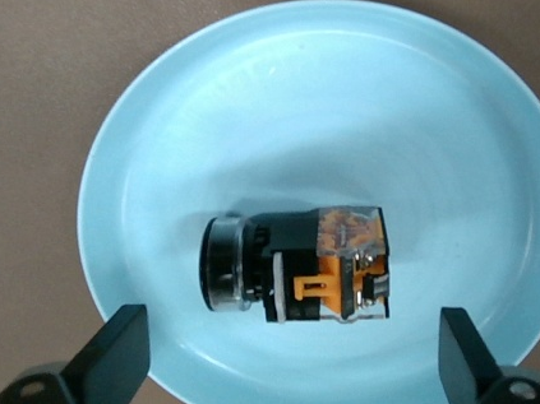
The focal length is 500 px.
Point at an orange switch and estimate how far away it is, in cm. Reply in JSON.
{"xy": [299, 266], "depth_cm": 16.8}
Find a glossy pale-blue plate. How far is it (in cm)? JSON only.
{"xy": [512, 142], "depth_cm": 18.1}
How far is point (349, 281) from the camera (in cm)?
16.8
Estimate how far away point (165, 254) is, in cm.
20.1
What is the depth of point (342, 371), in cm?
22.2
